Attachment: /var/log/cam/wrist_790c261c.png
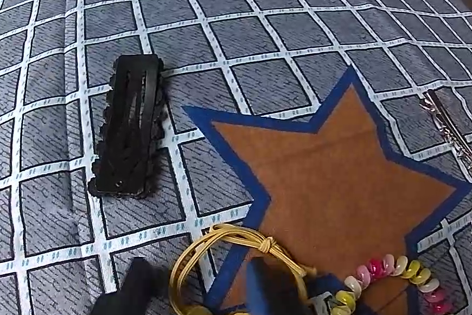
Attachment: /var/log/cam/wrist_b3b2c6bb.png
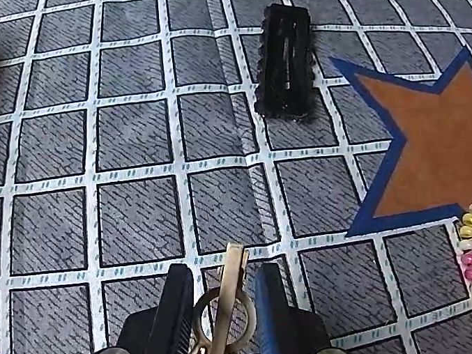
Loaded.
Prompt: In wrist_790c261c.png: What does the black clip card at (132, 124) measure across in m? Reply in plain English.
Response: The true width of the black clip card at (132, 124) is 0.030 m.

